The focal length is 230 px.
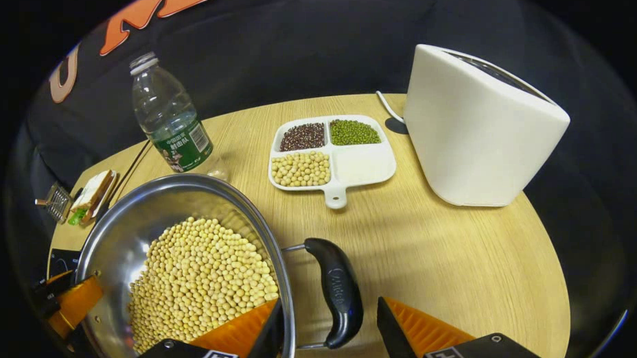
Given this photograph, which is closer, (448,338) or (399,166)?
(448,338)

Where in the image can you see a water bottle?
[169,121]

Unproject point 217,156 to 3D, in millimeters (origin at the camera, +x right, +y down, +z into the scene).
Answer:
(-119, -33, 242)

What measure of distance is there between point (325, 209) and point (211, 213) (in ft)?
0.375

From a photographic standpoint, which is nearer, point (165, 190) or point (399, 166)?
point (165, 190)

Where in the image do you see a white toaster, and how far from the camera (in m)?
(478,128), 0.133 m

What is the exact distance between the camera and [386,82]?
1.431 feet

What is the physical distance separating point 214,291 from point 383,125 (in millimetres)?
328

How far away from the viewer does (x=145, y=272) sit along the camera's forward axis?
0.168m

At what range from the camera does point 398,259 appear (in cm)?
16.7

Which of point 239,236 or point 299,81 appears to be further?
point 299,81

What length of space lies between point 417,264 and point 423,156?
0.440 ft

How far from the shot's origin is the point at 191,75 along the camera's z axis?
0.368m

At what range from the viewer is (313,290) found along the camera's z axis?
156mm

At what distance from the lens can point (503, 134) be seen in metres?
0.123

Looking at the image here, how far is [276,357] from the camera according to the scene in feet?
0.275

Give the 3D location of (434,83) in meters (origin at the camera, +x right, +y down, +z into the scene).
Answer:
(0.118, -0.120, 0.189)

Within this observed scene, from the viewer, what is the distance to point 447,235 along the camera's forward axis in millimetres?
177

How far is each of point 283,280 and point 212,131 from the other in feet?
1.223
